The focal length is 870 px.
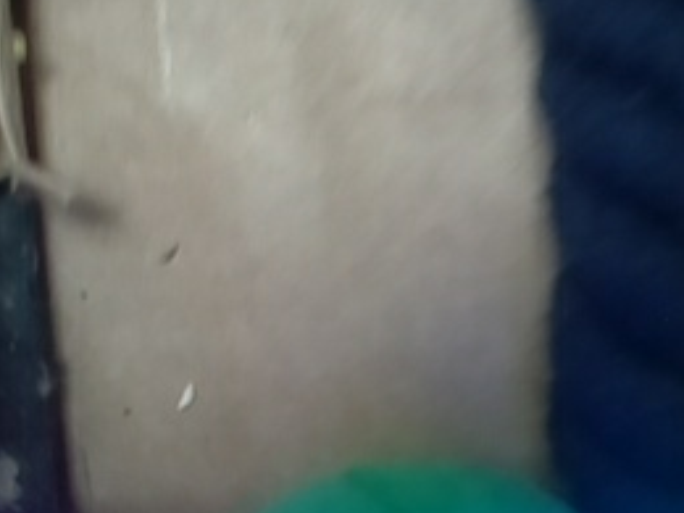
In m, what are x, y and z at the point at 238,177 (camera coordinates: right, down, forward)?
(-0.011, -0.008, 0.089)

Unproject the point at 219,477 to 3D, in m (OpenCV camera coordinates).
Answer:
(-0.013, 0.023, 0.091)

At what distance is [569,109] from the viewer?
3.03 inches

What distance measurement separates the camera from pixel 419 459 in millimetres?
90

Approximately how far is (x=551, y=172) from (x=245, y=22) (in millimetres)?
34

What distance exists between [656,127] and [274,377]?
0.044 m

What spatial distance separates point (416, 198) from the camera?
0.088 meters

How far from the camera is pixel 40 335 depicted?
0.088 meters

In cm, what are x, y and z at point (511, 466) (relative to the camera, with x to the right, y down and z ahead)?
(1.8, 2.2, 8.9)

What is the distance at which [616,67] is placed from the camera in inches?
2.94

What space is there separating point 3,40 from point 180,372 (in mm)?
38

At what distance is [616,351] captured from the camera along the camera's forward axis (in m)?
0.075

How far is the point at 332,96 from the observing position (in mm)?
88

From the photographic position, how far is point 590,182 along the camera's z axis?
2.99 inches

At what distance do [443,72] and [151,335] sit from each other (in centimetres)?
4.0

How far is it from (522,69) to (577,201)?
17 millimetres

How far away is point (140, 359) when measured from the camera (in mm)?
91
